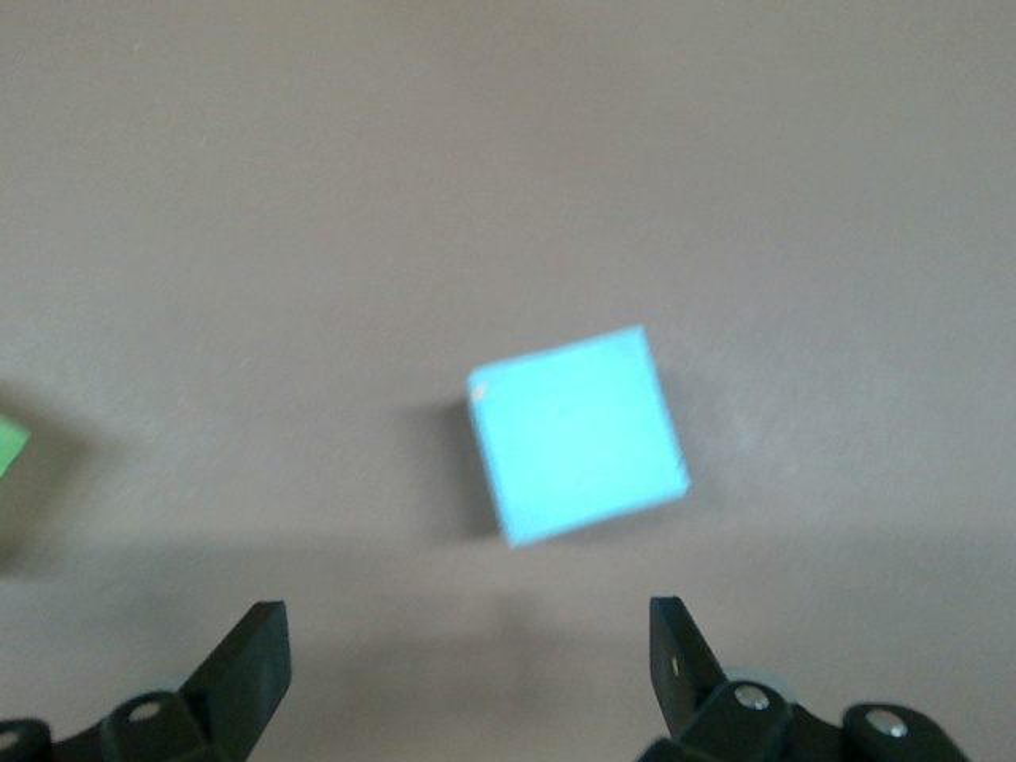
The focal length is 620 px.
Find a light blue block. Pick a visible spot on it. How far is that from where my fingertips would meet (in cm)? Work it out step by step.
Where the fingertips would meet: at (471, 607), depth ≈ 16.4 cm
Light blue block: at (577, 440), depth ≈ 20.7 cm
Forward = object depth − fingertip depth = 20.7 − 16.4 = 4.3 cm
Right of the fingertips ≈ 3.3 cm
Down from the fingertips ≈ -4.1 cm
Straight-line distance = √(forward² + right² + down²) = √(4.3² + 3.3² + (-4.1)²) = 6.8 cm
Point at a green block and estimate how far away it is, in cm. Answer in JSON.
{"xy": [11, 435], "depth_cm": 24.1}
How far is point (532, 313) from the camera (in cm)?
26.9
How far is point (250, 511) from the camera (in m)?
0.248
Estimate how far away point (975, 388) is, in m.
0.275
